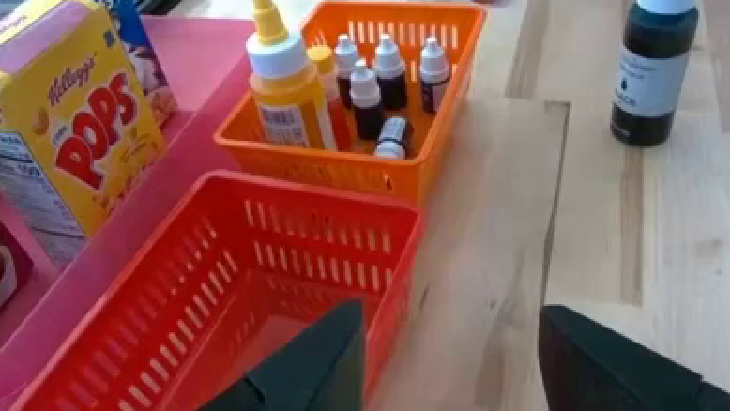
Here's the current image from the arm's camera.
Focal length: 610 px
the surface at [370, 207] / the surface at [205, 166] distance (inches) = 3.7
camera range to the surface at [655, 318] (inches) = 10.5
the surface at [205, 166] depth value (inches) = 12.0
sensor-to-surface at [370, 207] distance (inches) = 10.4
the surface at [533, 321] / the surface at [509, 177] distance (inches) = 3.9
